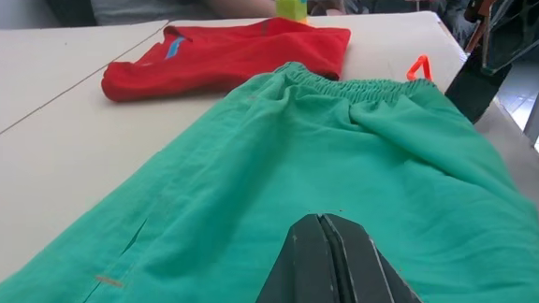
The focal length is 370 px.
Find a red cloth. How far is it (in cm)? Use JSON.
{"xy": [222, 50], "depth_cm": 37.4}
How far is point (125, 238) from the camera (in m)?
0.12
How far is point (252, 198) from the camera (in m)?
0.16
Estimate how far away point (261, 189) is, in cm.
16.9
